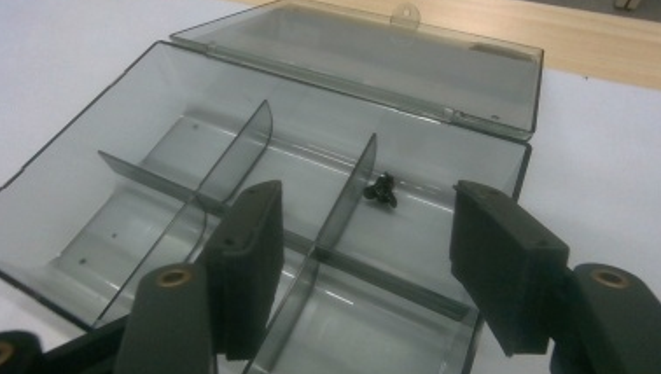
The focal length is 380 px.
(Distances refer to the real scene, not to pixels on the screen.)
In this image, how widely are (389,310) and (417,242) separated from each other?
0.032 m

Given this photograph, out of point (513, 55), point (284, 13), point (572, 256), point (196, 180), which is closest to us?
point (572, 256)

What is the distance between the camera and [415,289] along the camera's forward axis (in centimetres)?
14.5

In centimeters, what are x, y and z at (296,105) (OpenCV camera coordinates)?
(-1.7, -4.0, 18.5)

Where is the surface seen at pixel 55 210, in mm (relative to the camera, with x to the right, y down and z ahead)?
(-124, 11, 172)

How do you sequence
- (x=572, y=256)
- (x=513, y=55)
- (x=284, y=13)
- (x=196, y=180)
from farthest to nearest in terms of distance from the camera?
(x=284, y=13) → (x=513, y=55) → (x=196, y=180) → (x=572, y=256)

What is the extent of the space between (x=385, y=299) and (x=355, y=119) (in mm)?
80

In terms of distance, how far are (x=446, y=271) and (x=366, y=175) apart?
2.16 inches

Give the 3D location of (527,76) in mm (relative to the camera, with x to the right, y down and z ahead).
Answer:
(109, -62, 208)

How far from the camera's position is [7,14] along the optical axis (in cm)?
30.6

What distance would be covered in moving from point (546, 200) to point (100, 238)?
214mm

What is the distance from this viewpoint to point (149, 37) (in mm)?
273

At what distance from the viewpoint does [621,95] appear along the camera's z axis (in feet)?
0.669

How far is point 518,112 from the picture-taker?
167mm

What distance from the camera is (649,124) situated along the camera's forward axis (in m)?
0.192

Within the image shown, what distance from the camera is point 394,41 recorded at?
246 mm

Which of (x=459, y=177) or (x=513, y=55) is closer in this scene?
(x=459, y=177)

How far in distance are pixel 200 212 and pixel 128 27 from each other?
0.195 metres

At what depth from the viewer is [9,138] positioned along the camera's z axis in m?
0.231

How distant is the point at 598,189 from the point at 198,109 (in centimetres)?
21.2

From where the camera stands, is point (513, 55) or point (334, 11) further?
point (334, 11)

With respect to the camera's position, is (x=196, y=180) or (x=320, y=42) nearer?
(x=196, y=180)

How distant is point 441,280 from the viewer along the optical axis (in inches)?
6.13
